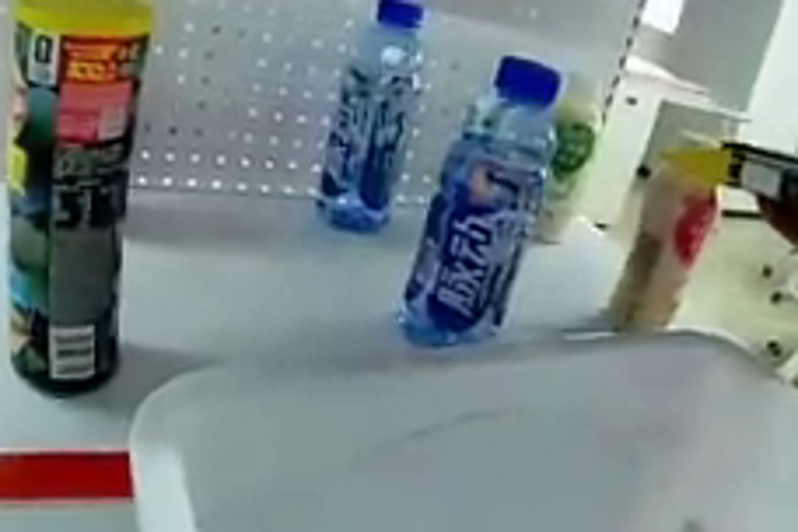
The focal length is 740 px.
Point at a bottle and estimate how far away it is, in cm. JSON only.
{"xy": [481, 222], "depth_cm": 46.3}
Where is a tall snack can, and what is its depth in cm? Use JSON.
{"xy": [75, 40], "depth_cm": 27.9}
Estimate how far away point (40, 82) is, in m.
0.284
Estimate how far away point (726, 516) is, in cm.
48.4
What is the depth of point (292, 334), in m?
0.488
